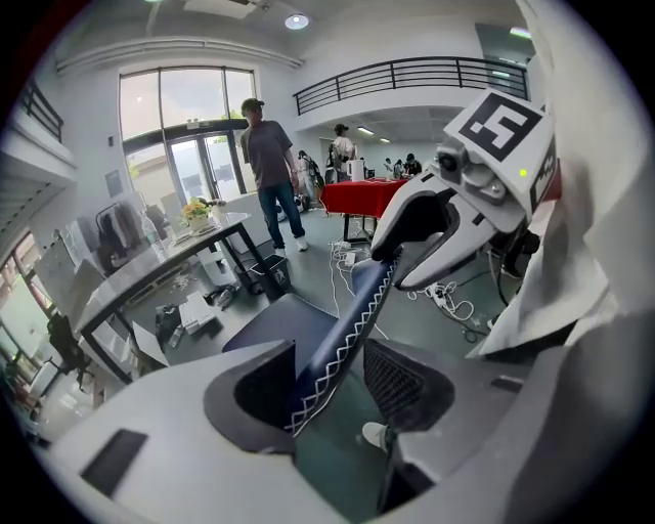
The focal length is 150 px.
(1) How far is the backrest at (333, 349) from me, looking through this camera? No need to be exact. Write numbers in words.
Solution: nine centimetres
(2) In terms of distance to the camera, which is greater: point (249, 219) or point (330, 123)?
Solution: point (330, 123)
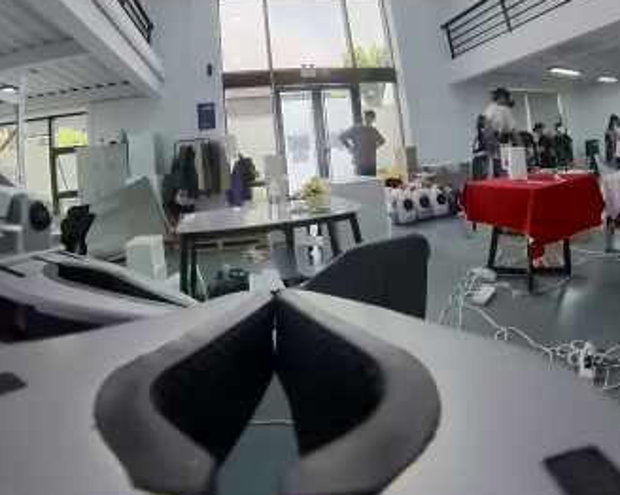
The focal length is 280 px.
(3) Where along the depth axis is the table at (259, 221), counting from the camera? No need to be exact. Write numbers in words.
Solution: one hundred sixty-six centimetres
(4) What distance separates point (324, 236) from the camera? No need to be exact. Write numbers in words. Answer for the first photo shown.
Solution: two hundred thirty-two centimetres
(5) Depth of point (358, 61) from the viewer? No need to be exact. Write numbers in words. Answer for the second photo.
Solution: four hundred seventy-eight centimetres
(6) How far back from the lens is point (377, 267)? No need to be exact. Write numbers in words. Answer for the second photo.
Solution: ninety-two centimetres
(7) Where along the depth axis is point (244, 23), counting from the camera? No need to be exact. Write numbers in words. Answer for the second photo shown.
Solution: three hundred ninety-six centimetres
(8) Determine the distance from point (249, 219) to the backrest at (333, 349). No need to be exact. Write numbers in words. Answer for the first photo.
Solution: two hundred forty centimetres
